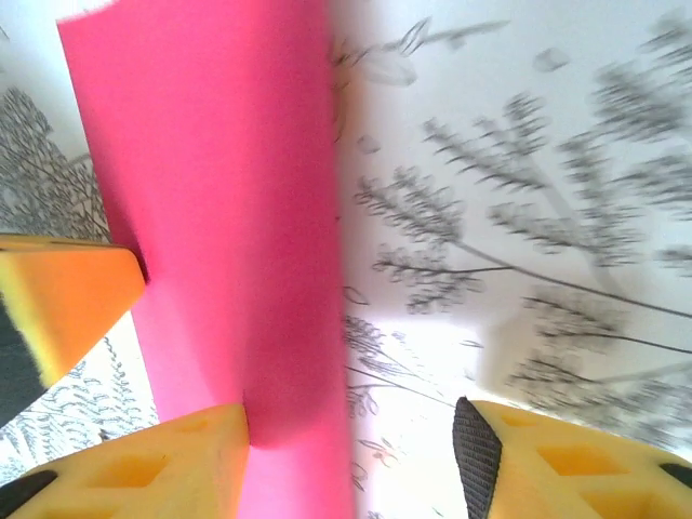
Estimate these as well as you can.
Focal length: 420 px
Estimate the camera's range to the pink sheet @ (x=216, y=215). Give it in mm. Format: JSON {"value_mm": 108}
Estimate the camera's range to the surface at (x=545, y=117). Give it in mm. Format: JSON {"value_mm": 78}
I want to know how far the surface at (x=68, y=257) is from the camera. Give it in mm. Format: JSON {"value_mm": 106}
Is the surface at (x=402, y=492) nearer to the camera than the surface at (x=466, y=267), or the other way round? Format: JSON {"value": "surface at (x=466, y=267)"}
